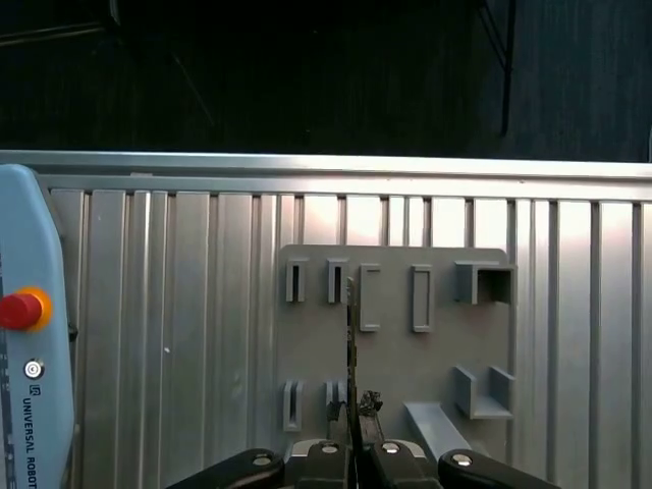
camera to the ribbed metal table at [172, 305] longer than camera to the red button at [18, 311]? Answer yes or no. yes
How far does the camera sit from the grey holder plate at [398, 350]? 36.3 centimetres
Say the depth of the point at [247, 426]. 36.7 centimetres
Depth estimate for the point at [411, 366], please. 36.3 centimetres
Who's closer to the camera, the point at [55, 202] or the point at [173, 108]? the point at [55, 202]
Distance of the point at [195, 413] from the lens? 36.8 centimetres
The point at [247, 426] to the red button at [18, 311], how far? 21.0 centimetres
How far into the scene is the point at [636, 345], counting from the camera? 37.2 centimetres
